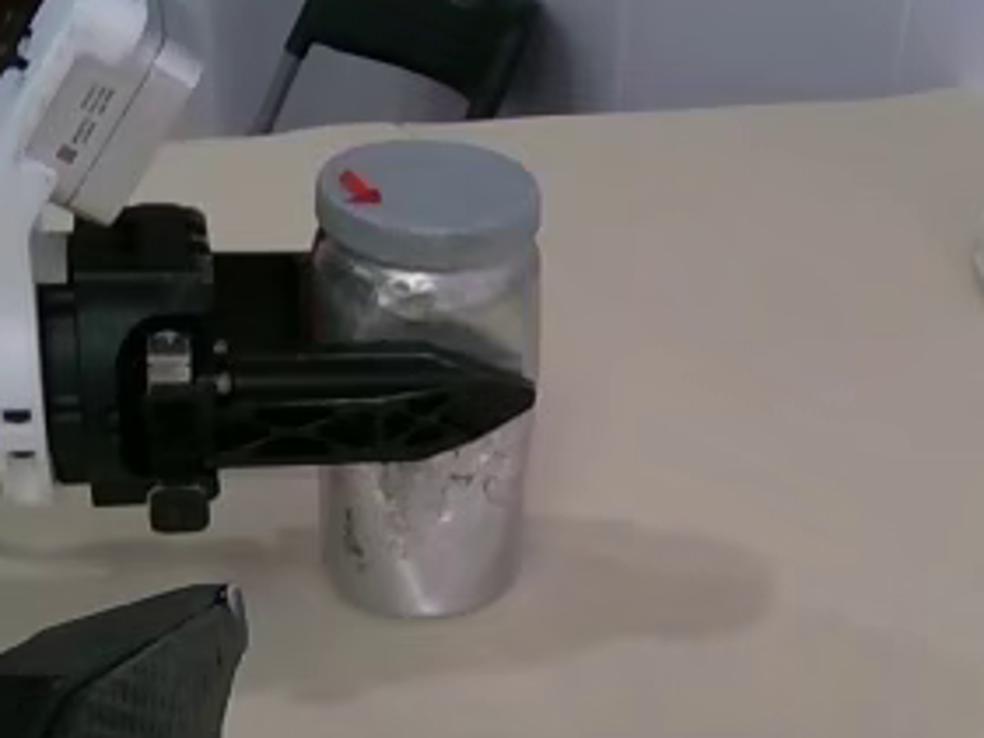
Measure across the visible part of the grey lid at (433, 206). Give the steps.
True size ≈ 4.8 cm
Opposite edges: (316, 206), (537, 206)
Size in the image = 537 − 316 = 221 px
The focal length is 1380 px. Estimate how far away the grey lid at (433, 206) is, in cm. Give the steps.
Distance from the camera = focal length × true size / size in the image = 1380 × 4.8 / 221 = 30.0 cm
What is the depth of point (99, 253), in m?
0.28
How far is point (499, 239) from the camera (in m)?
0.30
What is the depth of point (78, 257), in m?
0.27
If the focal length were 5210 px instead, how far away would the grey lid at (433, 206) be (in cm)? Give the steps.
Distance from the camera = focal length × true size / size in the image = 5210 × 4.8 / 221 = 113.2 cm
